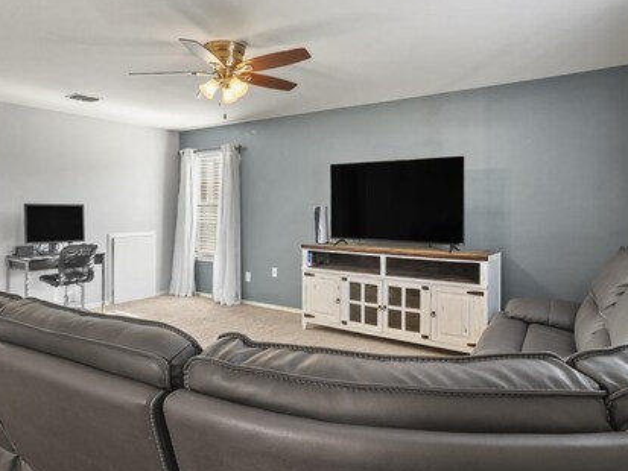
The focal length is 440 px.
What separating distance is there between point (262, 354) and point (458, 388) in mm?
407

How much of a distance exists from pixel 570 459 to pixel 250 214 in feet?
17.2

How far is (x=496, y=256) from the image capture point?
13.3ft

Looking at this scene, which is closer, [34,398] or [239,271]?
[34,398]

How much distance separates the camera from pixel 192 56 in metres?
3.16

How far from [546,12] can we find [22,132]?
4.97 meters

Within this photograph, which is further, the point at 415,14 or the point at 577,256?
the point at 577,256

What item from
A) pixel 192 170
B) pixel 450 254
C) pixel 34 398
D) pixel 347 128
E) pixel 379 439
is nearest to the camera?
pixel 379 439

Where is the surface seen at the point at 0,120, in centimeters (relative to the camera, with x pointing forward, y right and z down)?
(438, -333, -122)

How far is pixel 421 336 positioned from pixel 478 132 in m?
1.97

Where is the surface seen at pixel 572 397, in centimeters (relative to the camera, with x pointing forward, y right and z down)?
(87, 46, 29)

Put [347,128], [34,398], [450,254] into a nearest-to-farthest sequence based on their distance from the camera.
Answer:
[34,398]
[450,254]
[347,128]

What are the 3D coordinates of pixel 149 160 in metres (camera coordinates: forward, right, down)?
(5.99, -2.31, -1.06)

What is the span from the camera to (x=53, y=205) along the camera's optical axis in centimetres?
478

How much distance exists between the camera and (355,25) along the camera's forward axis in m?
2.65

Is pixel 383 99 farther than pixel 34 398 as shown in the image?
Yes

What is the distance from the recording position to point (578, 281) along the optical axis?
400 cm

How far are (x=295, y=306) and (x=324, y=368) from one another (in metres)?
4.60

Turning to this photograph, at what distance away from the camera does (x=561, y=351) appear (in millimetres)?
2608

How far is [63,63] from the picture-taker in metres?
3.20

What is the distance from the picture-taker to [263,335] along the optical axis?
4461mm

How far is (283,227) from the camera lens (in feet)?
18.1

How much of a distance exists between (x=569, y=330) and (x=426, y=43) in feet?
7.09
